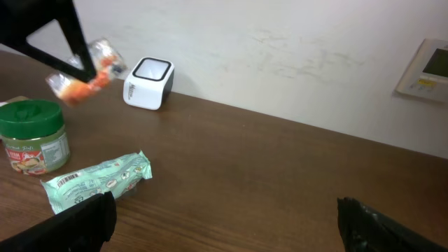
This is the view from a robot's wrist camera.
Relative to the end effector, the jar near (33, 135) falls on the left.
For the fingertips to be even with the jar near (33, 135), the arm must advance 17 centimetres.
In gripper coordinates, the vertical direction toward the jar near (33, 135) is down.
